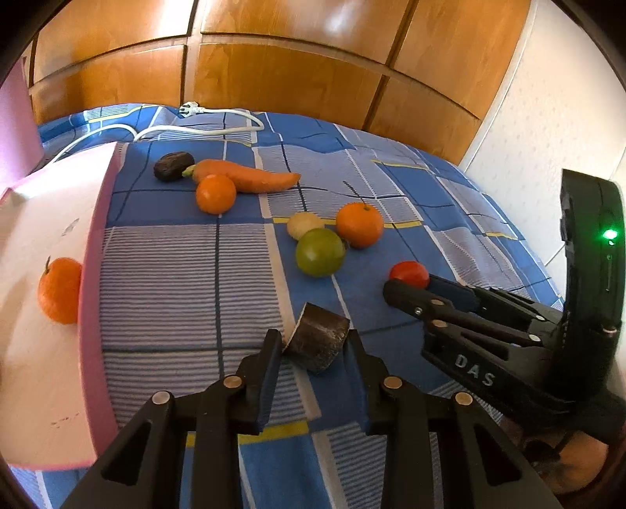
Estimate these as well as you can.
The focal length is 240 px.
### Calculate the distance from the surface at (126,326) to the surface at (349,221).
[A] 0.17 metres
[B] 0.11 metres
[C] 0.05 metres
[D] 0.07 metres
[A]

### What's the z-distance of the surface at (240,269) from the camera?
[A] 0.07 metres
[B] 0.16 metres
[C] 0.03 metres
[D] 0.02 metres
[B]

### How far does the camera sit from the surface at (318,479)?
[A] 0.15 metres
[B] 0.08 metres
[B]

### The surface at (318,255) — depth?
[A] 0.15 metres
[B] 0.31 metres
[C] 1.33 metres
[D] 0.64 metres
[A]

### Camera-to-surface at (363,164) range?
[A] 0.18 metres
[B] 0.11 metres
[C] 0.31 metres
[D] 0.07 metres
[C]

